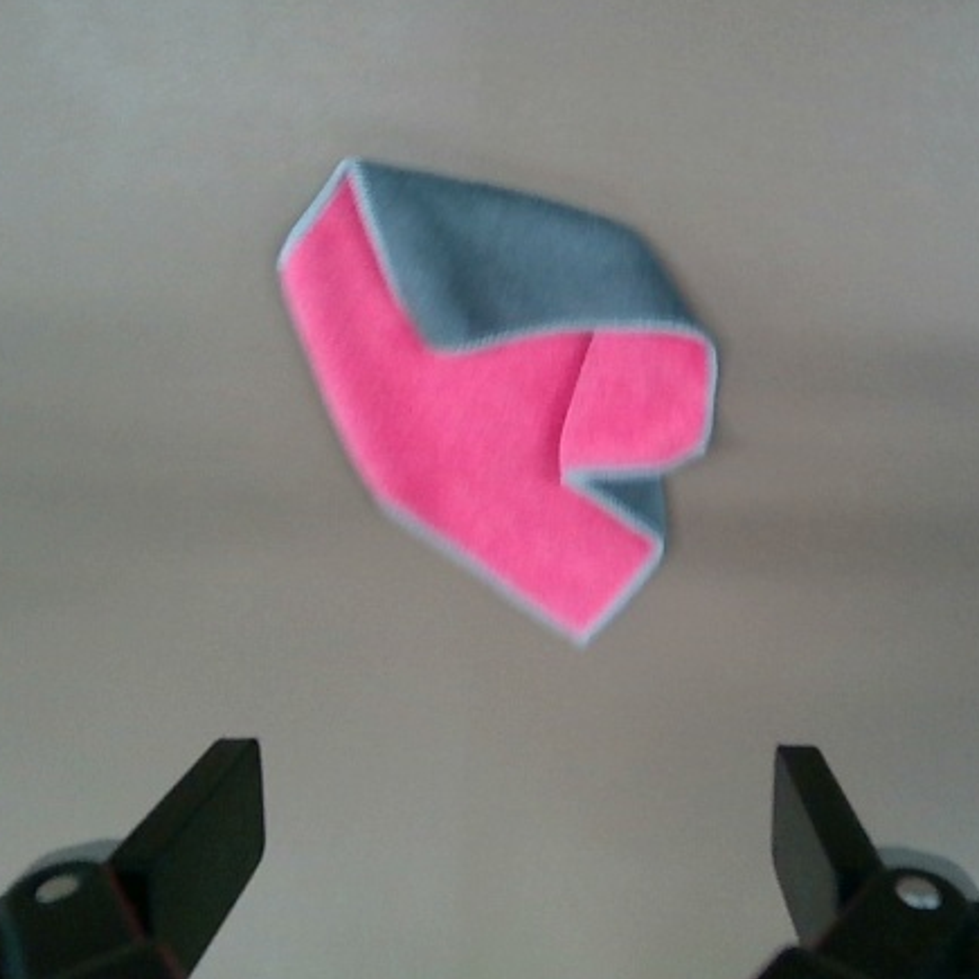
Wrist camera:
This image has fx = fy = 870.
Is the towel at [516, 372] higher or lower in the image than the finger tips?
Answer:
higher
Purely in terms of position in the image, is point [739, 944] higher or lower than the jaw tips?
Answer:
lower
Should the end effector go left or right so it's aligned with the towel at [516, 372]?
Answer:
left
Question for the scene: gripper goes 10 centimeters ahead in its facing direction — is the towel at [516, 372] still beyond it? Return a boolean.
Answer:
true
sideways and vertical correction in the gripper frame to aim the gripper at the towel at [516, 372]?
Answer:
2.0 centimeters to the left; 6.4 centimeters up
